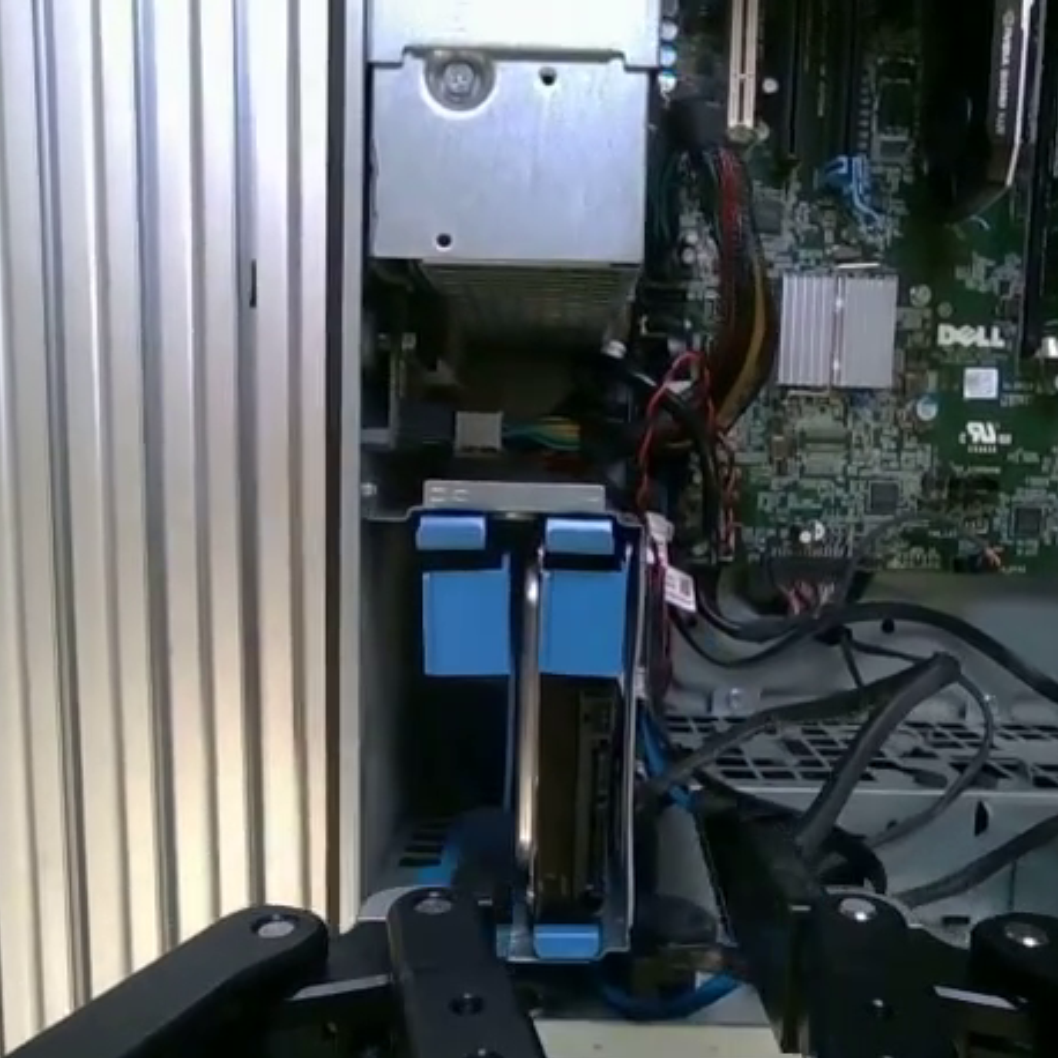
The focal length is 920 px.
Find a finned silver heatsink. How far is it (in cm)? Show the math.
Pixel: (837, 333)
Edges: (835, 387), (838, 272)
Size in the image = √((838 - 835)² + (387 - 272)²) = 115 px
Physical size ≈ 4.3 cm
Depth = focal length · physical size / size in the image = 920 · 4.3 / 115 = 34.4 cm
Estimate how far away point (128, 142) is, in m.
0.360
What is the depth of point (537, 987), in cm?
23.0
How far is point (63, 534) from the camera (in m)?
0.373
